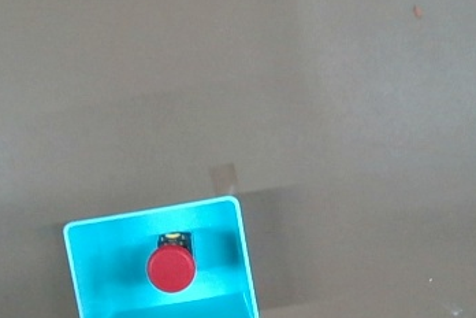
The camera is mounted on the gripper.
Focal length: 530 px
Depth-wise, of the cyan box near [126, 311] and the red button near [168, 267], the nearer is the red button.
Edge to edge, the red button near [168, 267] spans 36 mm.
